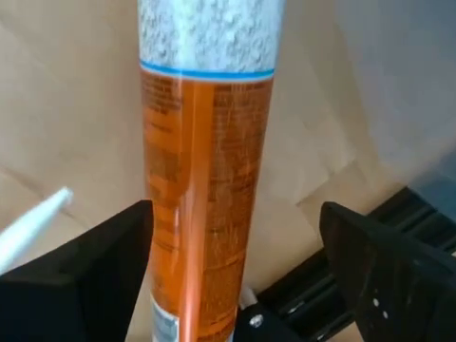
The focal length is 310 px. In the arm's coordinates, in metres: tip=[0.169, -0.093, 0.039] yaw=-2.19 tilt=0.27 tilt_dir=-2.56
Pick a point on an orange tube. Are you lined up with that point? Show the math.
Orange tube: pixel (202, 180)
Going straight down, the gripper lands at: (232, 209)
Error right in the image ≈ -0.011 m
Error up in the image ≈ 0.014 m
Image right, in the arm's axes = (cos(yaw), sin(yaw)) = (cos(-2.19), sin(-2.19)) = (-0.580, -0.814)
Image up, in the arm's axes = (-sin(yaw), cos(yaw)) = (0.814, -0.580)
Move = error right · image right + error up · image up = -0.011 · (-0.580, -0.814) + 0.014 · (0.814, -0.580) = (0.018, 0.001) m
New position = tip + move = (0.169, -0.093) + (0.018, 0.001) = (0.187, -0.092) m
Distance to move = √(0.018² + 0.001²) = 0.018 m
Lined up (within 0.02 m)? 0.018 < 0.02, so yes
